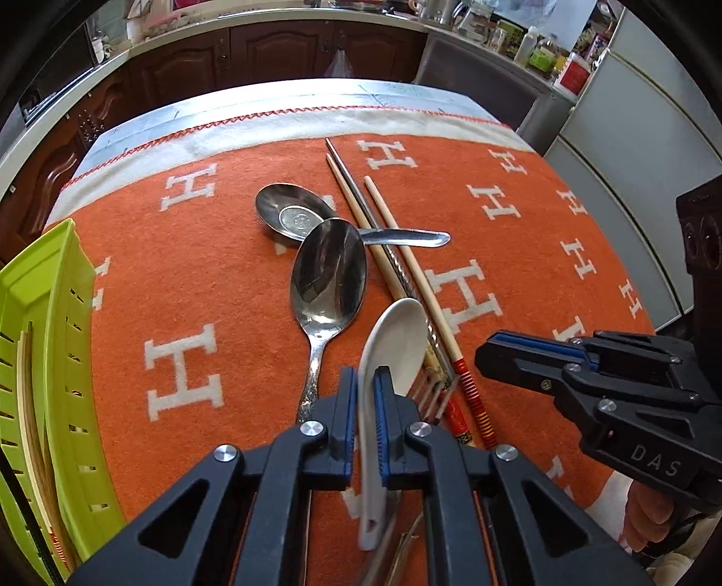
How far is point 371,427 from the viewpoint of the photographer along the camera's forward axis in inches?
4.27

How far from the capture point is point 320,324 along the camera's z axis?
14.0cm

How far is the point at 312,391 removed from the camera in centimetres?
12.6

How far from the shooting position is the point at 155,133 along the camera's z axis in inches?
8.43

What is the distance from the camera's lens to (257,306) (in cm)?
14.4

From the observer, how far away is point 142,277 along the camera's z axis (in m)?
0.14

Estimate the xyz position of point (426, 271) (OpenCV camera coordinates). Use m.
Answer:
(0.043, -0.022, 0.172)

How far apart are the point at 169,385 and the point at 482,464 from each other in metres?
0.14

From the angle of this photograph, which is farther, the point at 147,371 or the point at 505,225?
the point at 505,225

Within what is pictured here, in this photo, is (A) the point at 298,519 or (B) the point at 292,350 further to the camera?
(B) the point at 292,350

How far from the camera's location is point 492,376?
117 millimetres

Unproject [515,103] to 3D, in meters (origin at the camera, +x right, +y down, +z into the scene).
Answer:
(0.453, -0.589, 0.548)

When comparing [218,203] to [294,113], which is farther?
[294,113]

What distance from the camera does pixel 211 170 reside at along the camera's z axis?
187mm

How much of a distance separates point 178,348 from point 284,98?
324mm

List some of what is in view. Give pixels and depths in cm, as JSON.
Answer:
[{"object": "shallow steel spoon", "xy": [293, 216], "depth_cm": 16.6}, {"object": "large spoon", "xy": [327, 279], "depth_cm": 14.1}, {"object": "white ceramic spoon", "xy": [397, 342], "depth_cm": 12.6}]

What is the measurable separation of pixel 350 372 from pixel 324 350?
0.03m

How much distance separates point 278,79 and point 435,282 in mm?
1035
